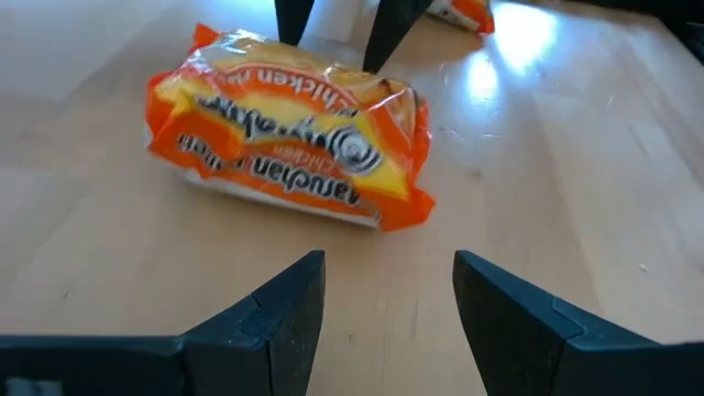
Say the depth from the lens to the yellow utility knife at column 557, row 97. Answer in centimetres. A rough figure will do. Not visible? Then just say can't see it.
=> can't see it
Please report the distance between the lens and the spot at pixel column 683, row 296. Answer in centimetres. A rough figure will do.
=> 17 centimetres
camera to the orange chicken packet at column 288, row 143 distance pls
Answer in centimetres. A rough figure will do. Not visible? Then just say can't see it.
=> 15 centimetres
